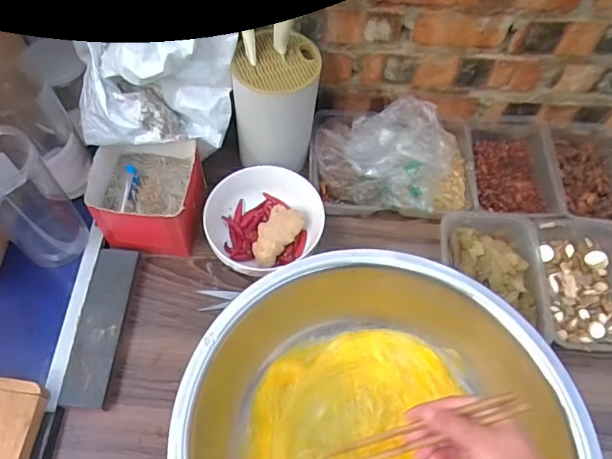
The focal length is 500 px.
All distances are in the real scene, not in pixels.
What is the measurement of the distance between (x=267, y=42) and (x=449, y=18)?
22.4 cm

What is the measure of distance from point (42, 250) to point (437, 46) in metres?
0.584

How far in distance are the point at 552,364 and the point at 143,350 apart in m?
0.455

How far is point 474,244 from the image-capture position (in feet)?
2.143

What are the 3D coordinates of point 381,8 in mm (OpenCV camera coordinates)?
(90, -269, 612)

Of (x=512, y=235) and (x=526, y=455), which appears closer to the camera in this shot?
(x=526, y=455)

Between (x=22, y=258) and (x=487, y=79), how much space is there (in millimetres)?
671

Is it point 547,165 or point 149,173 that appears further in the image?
point 547,165

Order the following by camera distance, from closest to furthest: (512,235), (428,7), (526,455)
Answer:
(526,455) → (428,7) → (512,235)

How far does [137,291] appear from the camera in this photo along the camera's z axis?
63.8 centimetres

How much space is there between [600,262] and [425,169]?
9.82 inches

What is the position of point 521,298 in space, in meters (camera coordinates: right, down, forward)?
(0.259, 0.083, 0.624)

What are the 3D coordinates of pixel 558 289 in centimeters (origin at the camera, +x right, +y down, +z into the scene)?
(31.8, 7.6, 65.6)

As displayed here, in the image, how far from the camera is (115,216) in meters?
0.598

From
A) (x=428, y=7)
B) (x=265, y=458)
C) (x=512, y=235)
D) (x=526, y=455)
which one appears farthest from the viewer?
(x=512, y=235)

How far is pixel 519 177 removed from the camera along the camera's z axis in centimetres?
74.8

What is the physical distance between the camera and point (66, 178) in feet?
2.017

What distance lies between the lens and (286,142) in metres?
0.680

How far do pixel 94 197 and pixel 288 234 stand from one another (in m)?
0.246

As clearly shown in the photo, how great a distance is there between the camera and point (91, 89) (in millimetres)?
566

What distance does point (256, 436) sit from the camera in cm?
54.7

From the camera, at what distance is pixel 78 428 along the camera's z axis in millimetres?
552

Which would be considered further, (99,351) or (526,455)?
(99,351)
